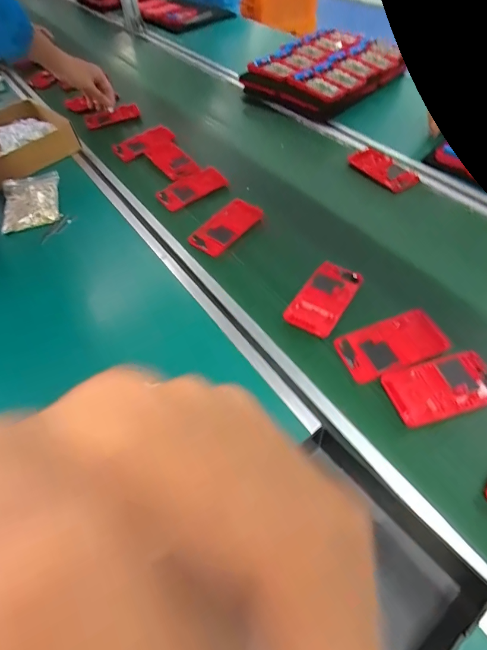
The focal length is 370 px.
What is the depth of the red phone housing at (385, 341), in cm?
43.5
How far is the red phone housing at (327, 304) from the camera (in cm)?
48.0
